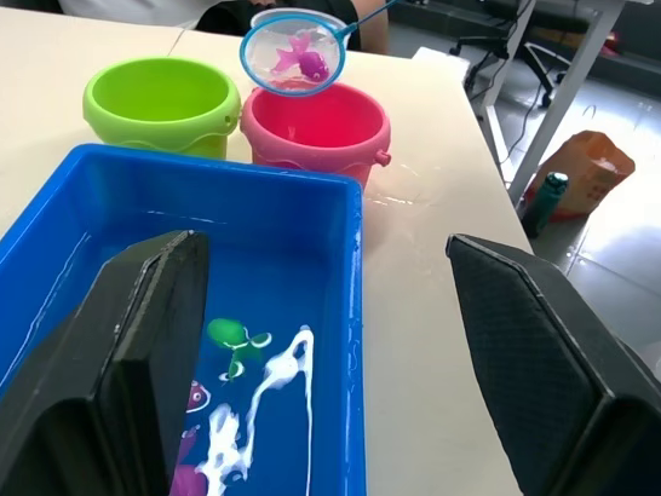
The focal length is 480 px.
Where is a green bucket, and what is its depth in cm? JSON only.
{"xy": [171, 104], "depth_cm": 43.6}
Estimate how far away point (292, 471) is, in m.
0.24
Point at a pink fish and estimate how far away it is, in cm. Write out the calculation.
Pixel: (310, 62)
Edges: (276, 50), (323, 60)
Span in the image = √((323 - 276)² + (60 - 50)²) = 48 px
True span ≈ 3.8 cm
Depth = focal length × true span / span in the image = 480 × 3.8 / 48 = 38.0 cm
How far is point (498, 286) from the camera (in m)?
0.08
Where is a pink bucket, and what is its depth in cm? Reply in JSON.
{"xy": [332, 131], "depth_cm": 43.7}
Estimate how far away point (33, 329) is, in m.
0.28
